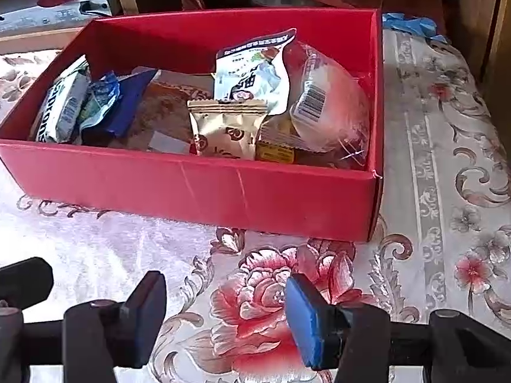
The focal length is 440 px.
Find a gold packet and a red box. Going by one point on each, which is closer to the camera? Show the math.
Gold packet: at (224, 128), depth ≈ 29.0 cm
Red box: at (303, 200), depth ≈ 25.9 cm
Compare the depths: 25.9 < 29.0
Closer: red box
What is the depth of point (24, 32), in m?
0.481
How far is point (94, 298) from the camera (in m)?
0.289
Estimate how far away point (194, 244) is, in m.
0.305
